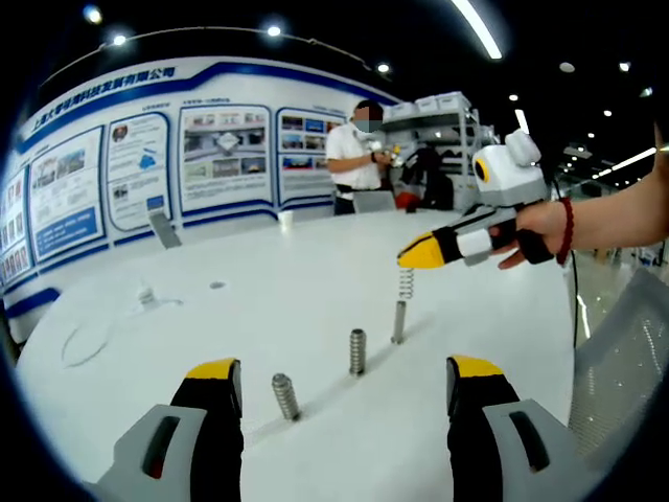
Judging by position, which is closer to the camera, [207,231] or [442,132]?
[207,231]

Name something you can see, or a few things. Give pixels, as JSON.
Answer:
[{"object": "spring", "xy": [407, 283]}]

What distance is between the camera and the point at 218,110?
1553 mm

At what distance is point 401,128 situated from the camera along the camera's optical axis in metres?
2.561

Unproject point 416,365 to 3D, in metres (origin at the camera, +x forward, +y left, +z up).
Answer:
(0.219, -0.087, -0.123)

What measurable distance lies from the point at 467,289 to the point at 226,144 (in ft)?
7.246

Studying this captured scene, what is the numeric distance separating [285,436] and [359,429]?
0.209ft

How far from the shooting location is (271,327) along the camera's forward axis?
0.299m

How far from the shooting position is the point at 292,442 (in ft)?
0.438

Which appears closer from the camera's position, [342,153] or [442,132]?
[342,153]

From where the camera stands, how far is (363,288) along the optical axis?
0.418m

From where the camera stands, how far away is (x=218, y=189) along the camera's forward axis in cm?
182.0

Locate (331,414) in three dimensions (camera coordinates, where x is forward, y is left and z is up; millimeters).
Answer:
(165, 7, -144)

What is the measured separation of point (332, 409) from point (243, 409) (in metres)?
0.088

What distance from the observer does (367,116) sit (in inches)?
52.67

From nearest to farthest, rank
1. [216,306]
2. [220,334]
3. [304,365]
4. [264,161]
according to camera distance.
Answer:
[304,365] → [220,334] → [216,306] → [264,161]

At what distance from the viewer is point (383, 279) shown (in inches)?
17.60

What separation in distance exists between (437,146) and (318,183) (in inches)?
95.02
